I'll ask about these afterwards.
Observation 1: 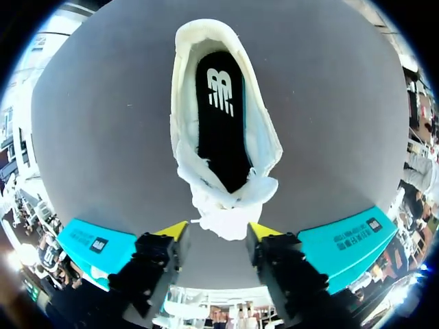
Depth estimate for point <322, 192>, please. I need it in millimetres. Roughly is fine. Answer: about 239 mm
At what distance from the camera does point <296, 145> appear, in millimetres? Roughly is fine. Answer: about 209 mm
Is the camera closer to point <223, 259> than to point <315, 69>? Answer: no
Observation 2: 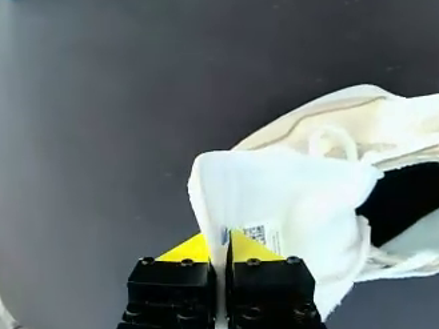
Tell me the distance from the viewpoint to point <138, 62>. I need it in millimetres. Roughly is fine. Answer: about 238 mm
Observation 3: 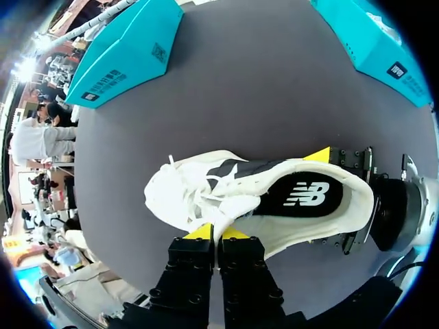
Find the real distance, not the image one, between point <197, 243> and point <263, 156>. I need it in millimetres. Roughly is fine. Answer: about 156 mm
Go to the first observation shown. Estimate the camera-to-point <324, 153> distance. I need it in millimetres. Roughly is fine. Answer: about 210 mm
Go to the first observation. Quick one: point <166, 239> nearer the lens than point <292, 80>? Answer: yes
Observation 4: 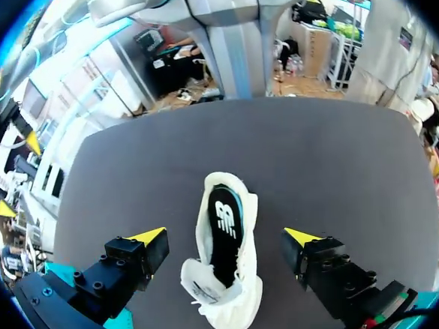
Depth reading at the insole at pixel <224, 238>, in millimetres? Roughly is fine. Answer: about 218 mm
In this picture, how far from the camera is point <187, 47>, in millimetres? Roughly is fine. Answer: about 1608 mm
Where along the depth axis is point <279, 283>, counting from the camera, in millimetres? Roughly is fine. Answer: about 214 mm
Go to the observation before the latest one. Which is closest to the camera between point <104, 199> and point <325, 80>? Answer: point <325, 80>
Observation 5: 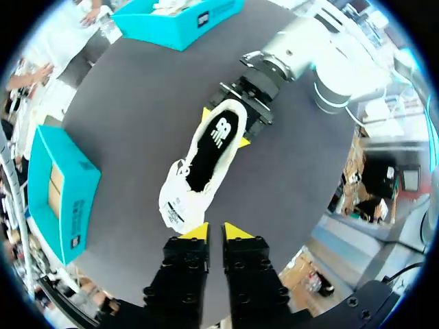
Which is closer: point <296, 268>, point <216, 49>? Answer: point <216, 49>
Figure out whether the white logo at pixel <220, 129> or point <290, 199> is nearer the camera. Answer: the white logo at pixel <220, 129>
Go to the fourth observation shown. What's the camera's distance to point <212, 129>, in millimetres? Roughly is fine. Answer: about 428 mm
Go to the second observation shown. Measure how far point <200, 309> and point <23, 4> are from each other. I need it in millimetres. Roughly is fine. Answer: about 448 mm
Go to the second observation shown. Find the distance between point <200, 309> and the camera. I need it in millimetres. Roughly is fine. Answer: about 76 mm
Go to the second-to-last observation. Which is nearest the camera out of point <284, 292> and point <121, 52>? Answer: point <284, 292>
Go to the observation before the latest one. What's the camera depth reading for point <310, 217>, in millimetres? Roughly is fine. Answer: about 261 mm
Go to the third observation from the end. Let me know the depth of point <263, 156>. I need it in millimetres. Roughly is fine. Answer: about 202 mm
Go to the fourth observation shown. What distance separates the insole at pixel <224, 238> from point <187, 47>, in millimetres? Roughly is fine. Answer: about 2179 mm
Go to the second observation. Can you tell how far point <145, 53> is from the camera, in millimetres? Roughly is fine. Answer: about 234 mm
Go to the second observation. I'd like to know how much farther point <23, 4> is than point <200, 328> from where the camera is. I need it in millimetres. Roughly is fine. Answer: about 223 mm
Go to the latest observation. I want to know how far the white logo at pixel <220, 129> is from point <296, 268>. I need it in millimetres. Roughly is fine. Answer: about 1836 mm
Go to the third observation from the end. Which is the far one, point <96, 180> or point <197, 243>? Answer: point <96, 180>
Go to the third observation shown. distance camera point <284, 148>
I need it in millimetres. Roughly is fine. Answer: about 193 mm
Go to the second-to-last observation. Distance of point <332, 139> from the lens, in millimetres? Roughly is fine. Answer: about 327 mm
